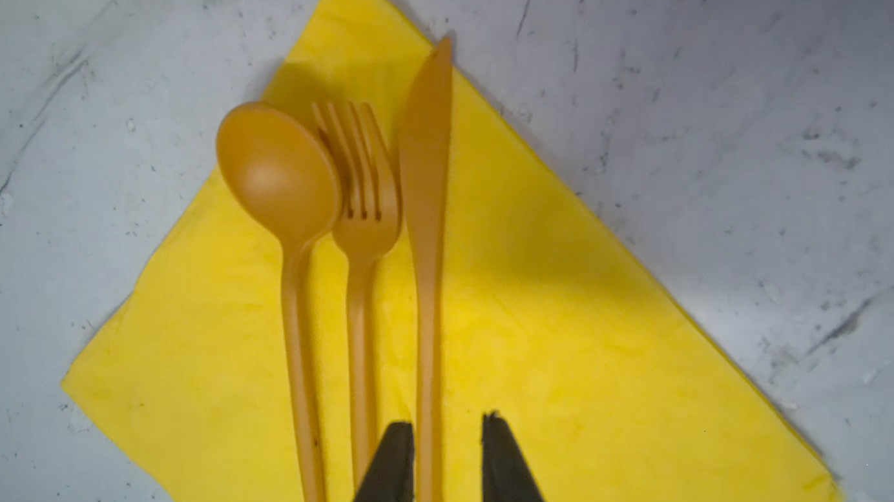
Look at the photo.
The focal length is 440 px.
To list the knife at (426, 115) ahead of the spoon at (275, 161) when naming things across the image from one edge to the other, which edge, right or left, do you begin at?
right
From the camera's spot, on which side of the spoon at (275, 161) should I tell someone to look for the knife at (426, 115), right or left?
right
